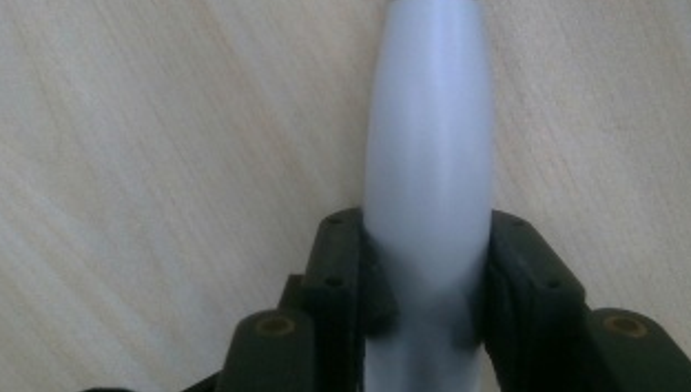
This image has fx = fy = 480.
Question: Range to the white handle @ (x=428, y=171)? Use centimeters.
Answer: 8.1

Question: Quick one: depth of the spot at (x=481, y=196)? Use centimeters.
Answer: 8.4

Question: What's the camera depth reading for the spot at (x=486, y=249)? Use centimeters.
Answer: 8.7

Question: In this picture, how far from the camera is the spot at (x=435, y=76)? Use centimeters.
Answer: 8.0

Question: How much distance separates the camera from the spot at (x=393, y=94)? Use centimeters.
Answer: 8.2

